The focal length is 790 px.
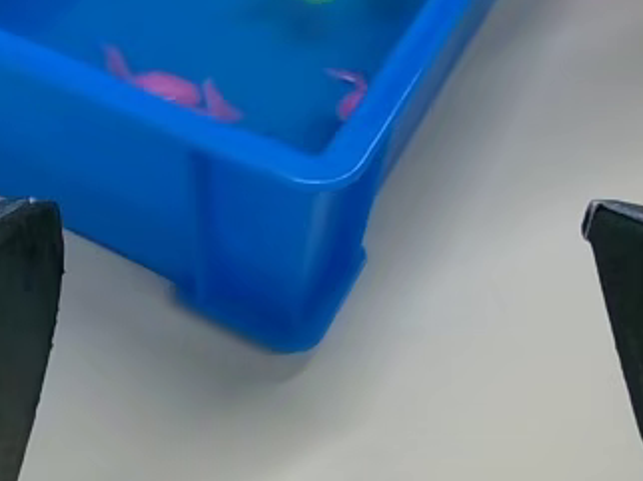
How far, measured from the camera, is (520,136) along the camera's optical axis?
0.964ft

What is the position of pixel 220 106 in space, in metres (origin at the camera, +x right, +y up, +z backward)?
(-0.036, 0.047, -0.275)

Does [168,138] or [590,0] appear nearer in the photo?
[168,138]

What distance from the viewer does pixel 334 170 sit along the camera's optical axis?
0.177 meters

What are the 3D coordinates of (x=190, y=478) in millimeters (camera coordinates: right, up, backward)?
(-35, -63, -202)

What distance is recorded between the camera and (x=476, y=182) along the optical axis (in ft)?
0.907

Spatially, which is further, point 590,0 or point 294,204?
point 590,0

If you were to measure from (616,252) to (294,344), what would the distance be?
0.144 meters

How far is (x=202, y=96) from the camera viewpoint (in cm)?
27.5

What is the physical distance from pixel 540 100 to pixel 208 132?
17.0 cm

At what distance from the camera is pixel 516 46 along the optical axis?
1.063ft

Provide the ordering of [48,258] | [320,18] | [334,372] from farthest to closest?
[320,18] → [334,372] → [48,258]

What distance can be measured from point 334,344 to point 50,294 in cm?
14.5

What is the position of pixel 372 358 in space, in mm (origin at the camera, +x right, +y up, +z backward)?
(14, -35, -229)

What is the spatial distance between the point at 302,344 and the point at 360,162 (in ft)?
0.231

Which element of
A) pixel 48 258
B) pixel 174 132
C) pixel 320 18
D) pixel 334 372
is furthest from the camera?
pixel 320 18

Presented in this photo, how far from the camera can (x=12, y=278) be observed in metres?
0.077

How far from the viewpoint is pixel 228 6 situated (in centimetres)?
31.0

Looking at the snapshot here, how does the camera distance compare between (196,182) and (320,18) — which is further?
(320,18)

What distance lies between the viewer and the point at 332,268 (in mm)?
226

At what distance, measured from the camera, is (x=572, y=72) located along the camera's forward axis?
0.320 meters

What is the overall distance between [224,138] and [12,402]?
112mm
